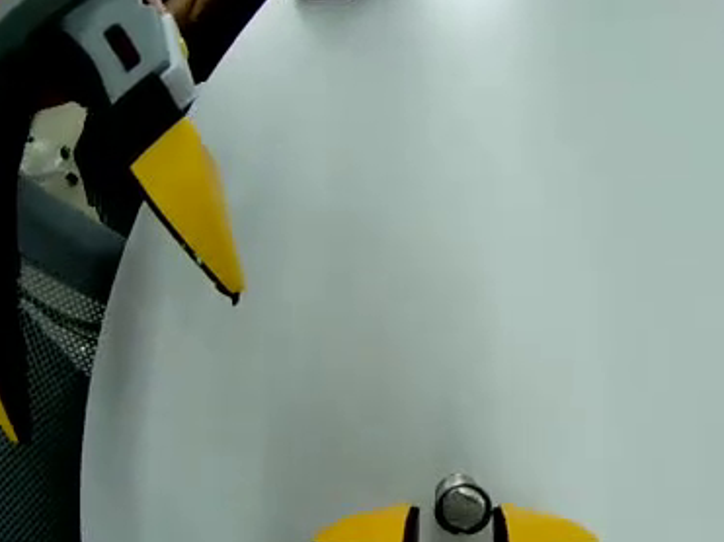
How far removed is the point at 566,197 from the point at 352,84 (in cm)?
15.9

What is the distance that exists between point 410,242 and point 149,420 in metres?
0.157

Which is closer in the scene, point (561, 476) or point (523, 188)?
point (561, 476)

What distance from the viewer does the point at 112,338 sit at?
0.670ft

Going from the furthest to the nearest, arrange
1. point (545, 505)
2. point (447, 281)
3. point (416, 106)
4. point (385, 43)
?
point (385, 43)
point (416, 106)
point (447, 281)
point (545, 505)

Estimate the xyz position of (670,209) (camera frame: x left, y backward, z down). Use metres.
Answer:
(-0.166, -0.179, -0.039)

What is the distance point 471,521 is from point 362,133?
0.208 m

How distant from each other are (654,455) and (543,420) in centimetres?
5.4

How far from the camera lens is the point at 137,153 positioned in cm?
9.8

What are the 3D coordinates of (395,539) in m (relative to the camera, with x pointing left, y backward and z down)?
(-0.005, -0.079, 0.060)

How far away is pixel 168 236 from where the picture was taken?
22.7 centimetres

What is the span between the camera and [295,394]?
17.0 centimetres

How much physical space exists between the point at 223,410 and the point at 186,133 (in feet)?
0.405

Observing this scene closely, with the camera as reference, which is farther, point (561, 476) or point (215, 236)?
point (561, 476)

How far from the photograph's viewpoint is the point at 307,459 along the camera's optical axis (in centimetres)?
15.7

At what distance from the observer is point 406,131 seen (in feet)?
0.755

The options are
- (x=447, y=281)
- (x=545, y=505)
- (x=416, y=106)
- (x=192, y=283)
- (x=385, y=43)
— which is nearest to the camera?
(x=545, y=505)

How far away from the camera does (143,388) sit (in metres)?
0.186

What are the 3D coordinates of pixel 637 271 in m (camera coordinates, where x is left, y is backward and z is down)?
(-0.131, -0.166, -0.002)

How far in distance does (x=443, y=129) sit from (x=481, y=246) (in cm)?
8.2

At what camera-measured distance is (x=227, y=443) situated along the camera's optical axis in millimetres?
166

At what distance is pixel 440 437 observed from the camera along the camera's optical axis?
151 mm
